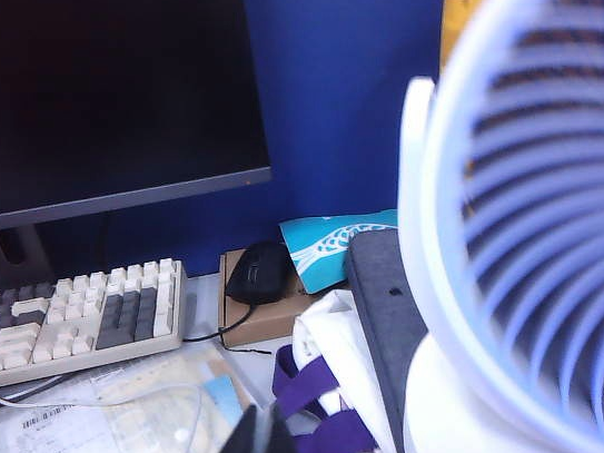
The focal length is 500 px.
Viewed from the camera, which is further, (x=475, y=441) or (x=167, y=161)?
(x=167, y=161)

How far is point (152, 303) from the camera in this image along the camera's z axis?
56.9 centimetres

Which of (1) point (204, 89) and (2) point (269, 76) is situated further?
(2) point (269, 76)

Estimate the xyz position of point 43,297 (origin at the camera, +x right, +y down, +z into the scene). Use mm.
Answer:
(-302, 83, 603)

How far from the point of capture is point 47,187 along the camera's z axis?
19.35 inches

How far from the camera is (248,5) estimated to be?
57.0 cm

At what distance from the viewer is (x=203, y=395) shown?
47.9 centimetres

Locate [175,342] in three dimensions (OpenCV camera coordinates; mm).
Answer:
(-132, 121, 535)

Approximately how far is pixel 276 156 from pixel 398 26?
8.61 inches

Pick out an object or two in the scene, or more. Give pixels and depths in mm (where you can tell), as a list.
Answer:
- purple bag (332, 443): 365 mm
- papers (91, 394): 505 mm
- white fan (548, 229)

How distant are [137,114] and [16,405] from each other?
30.6cm

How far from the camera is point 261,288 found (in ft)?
1.850

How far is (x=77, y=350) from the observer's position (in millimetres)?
528

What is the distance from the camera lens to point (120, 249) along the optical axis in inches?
26.27

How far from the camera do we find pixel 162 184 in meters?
0.512

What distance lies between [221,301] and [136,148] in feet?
0.670

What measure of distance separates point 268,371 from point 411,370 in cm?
21.7

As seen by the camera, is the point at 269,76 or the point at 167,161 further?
the point at 269,76
